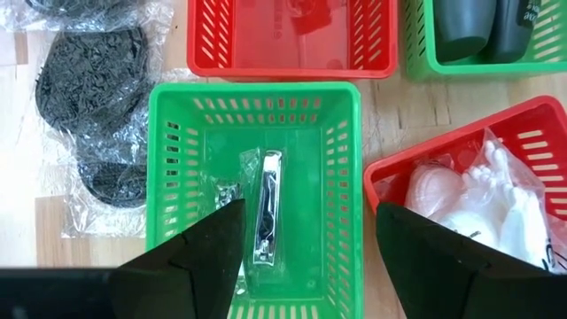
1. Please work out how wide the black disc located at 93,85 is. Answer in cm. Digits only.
7.7
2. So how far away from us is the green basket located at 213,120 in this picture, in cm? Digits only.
19.4
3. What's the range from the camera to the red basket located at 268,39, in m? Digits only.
0.211
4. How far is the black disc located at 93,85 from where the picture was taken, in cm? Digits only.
19.8
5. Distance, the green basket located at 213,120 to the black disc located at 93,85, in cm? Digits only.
8.8
